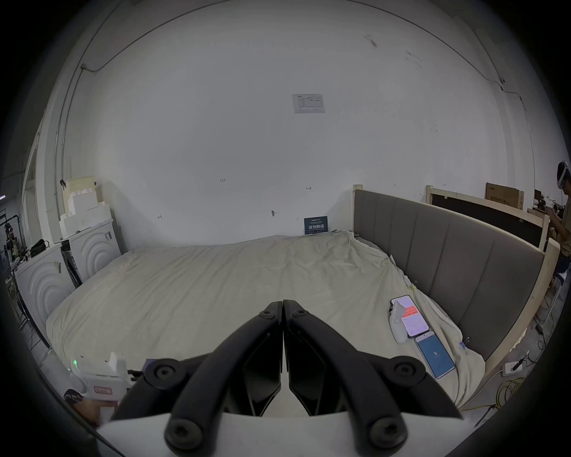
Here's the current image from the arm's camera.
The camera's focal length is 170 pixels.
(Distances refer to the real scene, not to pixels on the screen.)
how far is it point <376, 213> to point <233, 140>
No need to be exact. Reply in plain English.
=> It comes to 1031mm.
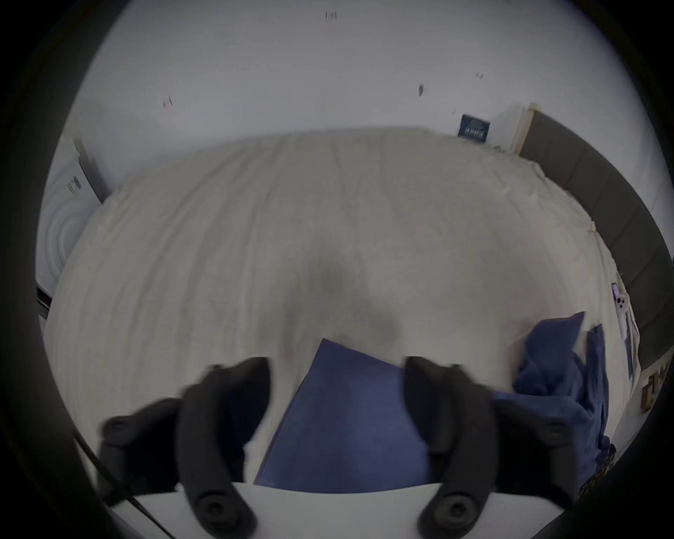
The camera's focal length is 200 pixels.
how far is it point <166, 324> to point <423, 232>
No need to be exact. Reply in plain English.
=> It comes to 348mm.
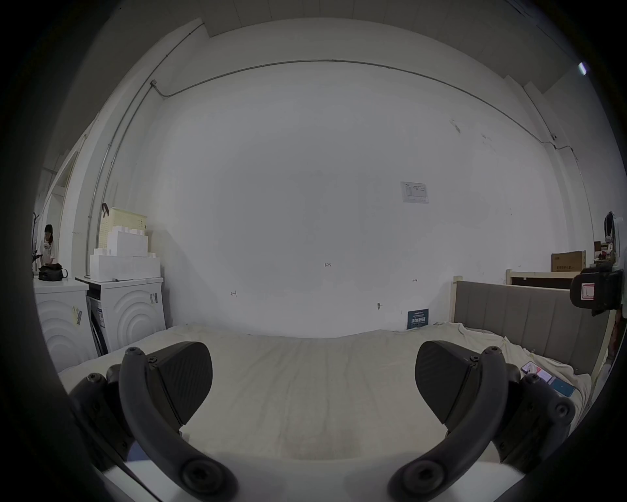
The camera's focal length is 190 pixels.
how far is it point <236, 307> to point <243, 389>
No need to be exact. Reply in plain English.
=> It comes to 722mm.
